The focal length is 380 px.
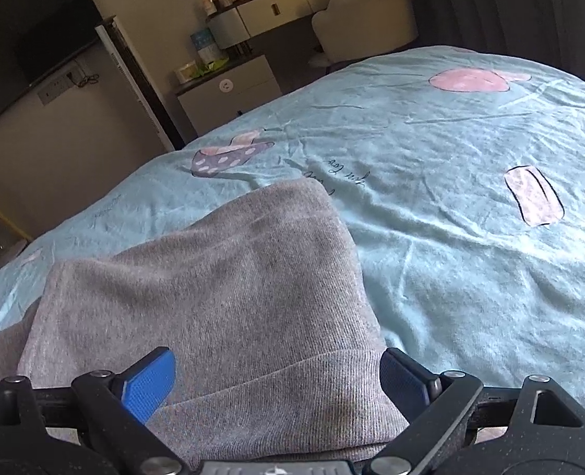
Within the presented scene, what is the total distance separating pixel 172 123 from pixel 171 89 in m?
0.191

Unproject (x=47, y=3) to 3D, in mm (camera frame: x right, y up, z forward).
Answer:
(-1171, 1174, 1375)

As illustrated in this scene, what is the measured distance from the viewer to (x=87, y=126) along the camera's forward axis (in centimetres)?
178.6

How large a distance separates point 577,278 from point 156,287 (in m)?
0.297

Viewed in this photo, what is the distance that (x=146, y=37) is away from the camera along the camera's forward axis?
5.291 ft

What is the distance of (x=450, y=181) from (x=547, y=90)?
0.810 ft

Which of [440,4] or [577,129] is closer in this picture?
[577,129]

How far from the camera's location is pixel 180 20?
5.336 feet

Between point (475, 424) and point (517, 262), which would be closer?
point (475, 424)

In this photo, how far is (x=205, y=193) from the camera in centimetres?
49.9

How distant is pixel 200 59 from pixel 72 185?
0.963m

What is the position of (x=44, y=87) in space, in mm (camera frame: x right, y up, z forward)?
(-1287, 811, 1639)

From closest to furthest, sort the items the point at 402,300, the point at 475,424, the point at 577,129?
the point at 475,424
the point at 402,300
the point at 577,129

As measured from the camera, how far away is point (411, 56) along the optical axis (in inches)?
25.25

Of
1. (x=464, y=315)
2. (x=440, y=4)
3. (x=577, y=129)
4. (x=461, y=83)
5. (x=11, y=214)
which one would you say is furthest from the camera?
(x=11, y=214)

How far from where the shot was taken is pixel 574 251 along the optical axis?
7.59 inches

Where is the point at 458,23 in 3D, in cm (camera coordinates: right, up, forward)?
(67.9, 87.6, 130.9)

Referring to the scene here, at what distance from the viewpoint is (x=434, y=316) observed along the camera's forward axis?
20.9 centimetres

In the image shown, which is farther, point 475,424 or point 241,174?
point 241,174

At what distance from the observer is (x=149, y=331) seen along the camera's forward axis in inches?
10.57

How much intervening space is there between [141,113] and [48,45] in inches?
25.00

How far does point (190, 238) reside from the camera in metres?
0.329

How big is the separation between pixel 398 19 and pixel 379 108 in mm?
1083
